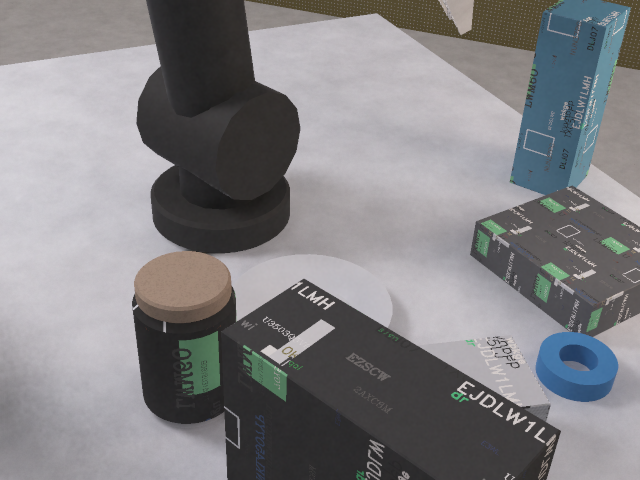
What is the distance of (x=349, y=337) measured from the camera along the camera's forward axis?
41.8 centimetres

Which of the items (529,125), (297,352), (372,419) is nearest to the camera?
(372,419)

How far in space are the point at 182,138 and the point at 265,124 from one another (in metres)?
0.078

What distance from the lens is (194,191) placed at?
820 mm

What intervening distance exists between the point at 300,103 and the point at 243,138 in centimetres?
35.2

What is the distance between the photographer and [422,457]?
35.7 centimetres

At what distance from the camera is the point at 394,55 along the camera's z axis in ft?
4.079

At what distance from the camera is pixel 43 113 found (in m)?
1.051

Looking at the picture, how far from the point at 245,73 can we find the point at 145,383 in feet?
0.971

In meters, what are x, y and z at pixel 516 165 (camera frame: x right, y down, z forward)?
(0.221, -0.084, 0.938)

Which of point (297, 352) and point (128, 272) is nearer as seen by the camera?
point (297, 352)

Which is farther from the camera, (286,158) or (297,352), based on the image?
(286,158)

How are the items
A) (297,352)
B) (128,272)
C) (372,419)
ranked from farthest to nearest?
(128,272)
(297,352)
(372,419)

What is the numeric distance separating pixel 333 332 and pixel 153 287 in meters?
0.211

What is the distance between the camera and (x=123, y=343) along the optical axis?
713mm

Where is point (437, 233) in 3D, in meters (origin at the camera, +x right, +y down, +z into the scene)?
(0.122, -0.007, 0.866)

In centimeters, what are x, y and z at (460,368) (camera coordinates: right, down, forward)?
(10.0, 9.1, 59.3)

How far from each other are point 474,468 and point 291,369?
0.319ft

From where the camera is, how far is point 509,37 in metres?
2.926

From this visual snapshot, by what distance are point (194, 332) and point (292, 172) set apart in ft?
1.320

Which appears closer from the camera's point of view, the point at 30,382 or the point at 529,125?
the point at 30,382

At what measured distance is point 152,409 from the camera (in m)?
0.640

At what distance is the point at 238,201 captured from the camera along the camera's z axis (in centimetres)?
82.6
